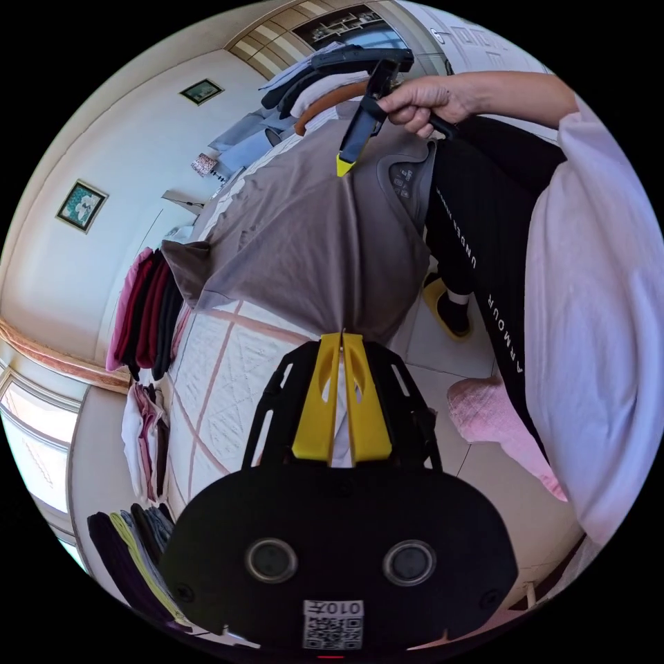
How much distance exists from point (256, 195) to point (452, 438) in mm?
1034

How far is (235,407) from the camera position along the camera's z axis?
21.9 centimetres

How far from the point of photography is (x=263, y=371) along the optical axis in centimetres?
21.3

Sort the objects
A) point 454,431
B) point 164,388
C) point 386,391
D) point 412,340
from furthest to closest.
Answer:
point 412,340, point 454,431, point 164,388, point 386,391

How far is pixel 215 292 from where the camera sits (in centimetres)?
28.7

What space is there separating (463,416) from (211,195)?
120.30 inches

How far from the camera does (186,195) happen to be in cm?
154.7

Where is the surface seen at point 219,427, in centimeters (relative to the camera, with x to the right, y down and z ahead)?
(-15.8, 12.2, 22.3)

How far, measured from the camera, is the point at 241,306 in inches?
10.35

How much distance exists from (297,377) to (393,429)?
0.049m

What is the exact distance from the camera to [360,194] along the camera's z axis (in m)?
0.236

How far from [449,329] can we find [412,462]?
0.734m

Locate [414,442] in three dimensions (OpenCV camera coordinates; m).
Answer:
(0.029, 0.038, 0.062)

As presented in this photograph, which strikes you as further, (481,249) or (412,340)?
(412,340)

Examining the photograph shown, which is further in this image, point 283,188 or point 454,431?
point 454,431

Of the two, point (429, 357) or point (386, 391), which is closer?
point (386, 391)

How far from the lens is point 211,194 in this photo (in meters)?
1.764

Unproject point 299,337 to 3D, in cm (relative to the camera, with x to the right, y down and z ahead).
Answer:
(-3.8, -0.2, 21.2)

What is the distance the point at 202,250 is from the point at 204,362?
0.395m

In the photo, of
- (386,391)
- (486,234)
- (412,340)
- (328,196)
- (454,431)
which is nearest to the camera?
(386,391)

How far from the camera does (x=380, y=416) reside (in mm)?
74

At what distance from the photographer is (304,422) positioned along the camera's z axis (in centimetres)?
7.2

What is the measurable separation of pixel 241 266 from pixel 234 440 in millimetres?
248
